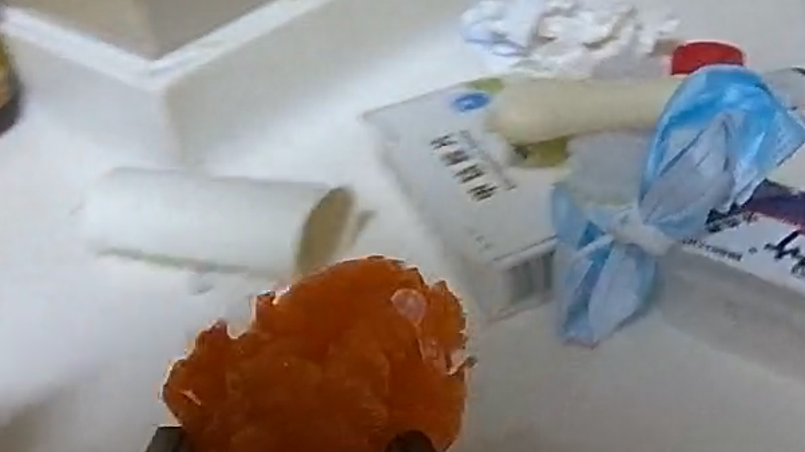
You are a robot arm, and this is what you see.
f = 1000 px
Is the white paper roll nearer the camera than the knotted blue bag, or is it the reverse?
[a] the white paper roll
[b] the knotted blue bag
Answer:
b
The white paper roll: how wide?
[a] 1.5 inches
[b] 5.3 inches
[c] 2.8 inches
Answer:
a
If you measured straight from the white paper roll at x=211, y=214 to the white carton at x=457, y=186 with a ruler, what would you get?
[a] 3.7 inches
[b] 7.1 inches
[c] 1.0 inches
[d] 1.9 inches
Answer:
a
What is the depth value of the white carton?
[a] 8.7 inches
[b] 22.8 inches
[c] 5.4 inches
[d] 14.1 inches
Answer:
d
